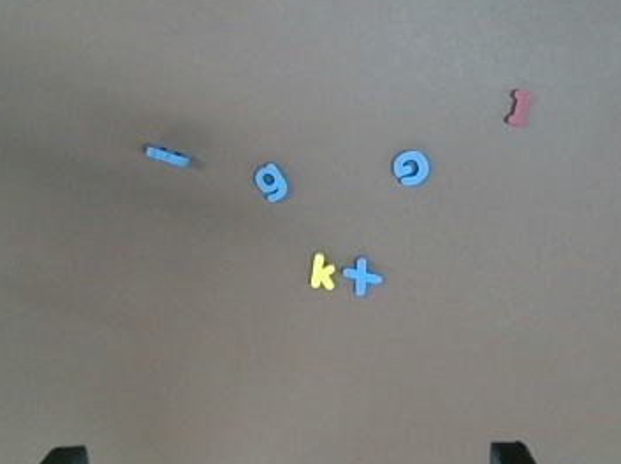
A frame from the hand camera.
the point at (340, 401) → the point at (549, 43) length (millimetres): 396
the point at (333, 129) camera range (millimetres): 616
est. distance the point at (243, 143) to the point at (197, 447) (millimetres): 314
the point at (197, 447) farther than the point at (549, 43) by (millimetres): 107
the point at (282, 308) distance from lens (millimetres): 661
